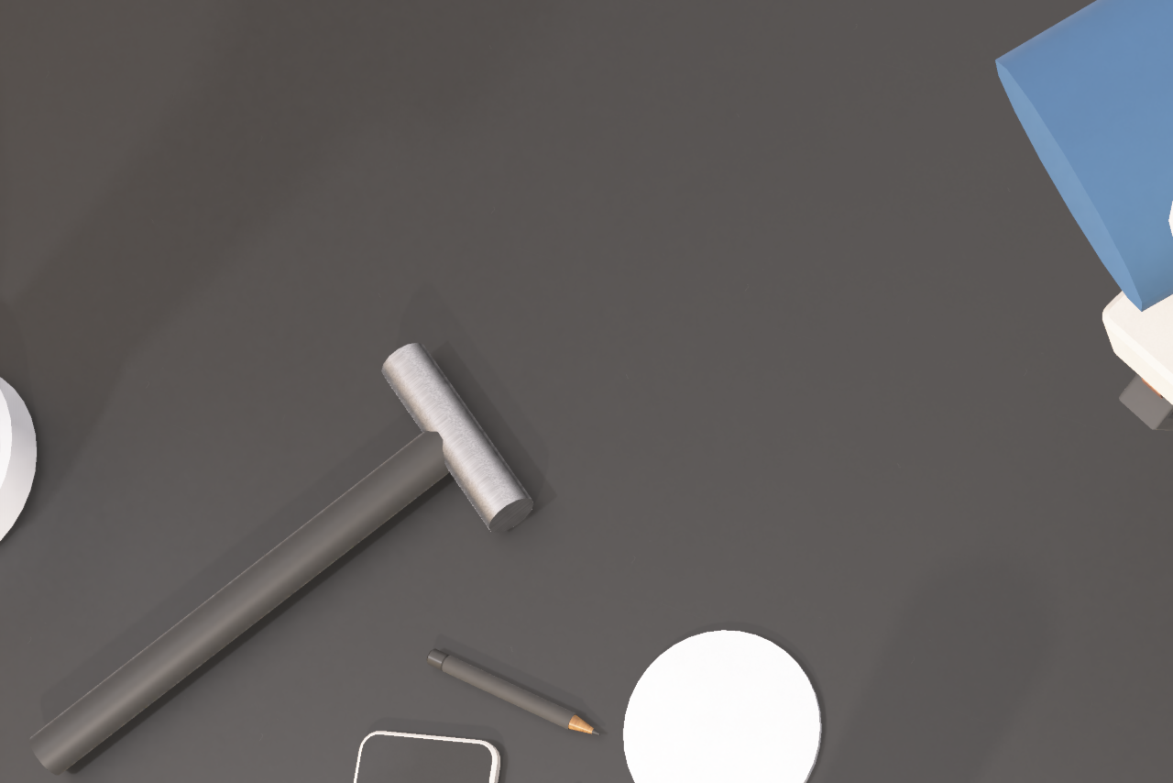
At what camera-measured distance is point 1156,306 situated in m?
0.987

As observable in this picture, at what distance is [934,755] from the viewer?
121.4 cm

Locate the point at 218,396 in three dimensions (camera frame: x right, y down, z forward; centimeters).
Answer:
(-20.1, 0.3, 140.0)

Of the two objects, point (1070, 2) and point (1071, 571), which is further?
point (1070, 2)

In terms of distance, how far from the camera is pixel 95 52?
1.500 m

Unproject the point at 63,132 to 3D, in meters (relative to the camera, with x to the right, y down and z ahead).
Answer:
(-0.304, -0.151, 1.489)

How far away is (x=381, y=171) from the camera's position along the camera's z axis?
1413 millimetres

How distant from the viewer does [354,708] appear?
1.315 m

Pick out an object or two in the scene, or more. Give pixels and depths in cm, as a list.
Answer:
- hammer (305, 554): 132.5 cm

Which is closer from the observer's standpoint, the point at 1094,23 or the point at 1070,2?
the point at 1094,23

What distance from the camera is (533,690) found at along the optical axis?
4.225 ft

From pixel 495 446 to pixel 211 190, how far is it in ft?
0.792

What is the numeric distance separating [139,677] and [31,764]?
87 millimetres

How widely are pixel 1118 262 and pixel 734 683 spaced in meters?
0.464

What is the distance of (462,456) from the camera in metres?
1.312

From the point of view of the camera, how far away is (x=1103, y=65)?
0.816 m

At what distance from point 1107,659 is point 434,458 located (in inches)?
14.00

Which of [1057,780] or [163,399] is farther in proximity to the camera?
[163,399]
